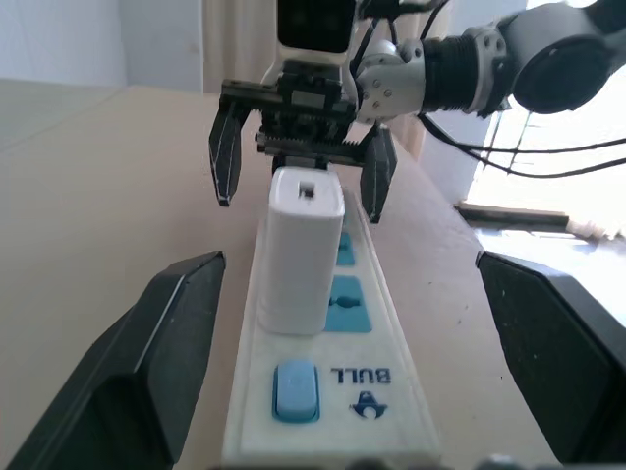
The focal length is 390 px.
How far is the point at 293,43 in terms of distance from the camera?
0.199 meters

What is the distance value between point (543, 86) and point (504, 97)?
1.03 inches

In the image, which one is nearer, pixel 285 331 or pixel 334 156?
pixel 285 331

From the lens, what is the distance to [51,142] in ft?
1.214

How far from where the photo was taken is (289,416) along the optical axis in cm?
9.9

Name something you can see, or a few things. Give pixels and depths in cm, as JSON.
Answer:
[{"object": "blue switch", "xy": [296, 390], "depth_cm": 10.5}, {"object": "charger", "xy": [301, 250], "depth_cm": 11.6}]

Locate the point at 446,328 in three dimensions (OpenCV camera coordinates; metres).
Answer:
(0.065, 0.046, 0.188)

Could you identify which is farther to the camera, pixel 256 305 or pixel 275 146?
pixel 275 146

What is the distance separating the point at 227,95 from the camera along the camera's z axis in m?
0.194

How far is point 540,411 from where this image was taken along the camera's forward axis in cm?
7.6

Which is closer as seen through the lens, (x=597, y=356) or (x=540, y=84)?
(x=597, y=356)

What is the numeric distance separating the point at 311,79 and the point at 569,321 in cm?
17.4

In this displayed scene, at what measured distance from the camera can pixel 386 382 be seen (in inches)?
4.51

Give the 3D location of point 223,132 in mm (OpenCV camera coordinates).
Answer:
(-43, -50, 187)

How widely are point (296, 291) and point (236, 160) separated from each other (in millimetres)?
91

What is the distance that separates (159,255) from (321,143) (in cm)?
11.2

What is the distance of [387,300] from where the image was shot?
0.151m

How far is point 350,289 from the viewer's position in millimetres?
154
